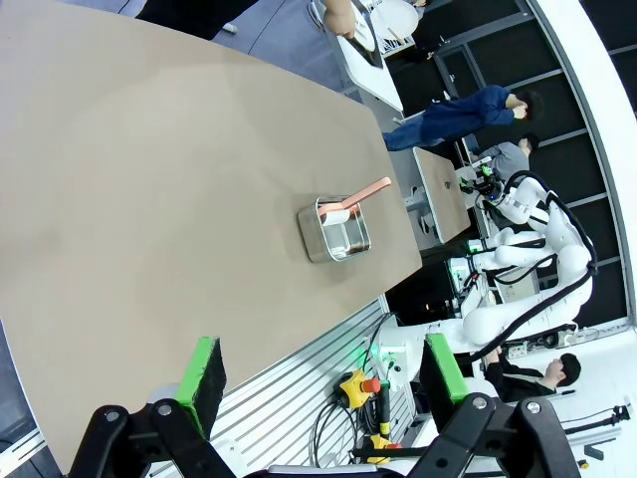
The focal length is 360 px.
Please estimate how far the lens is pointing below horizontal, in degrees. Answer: 33
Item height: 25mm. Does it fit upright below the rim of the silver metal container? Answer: yes
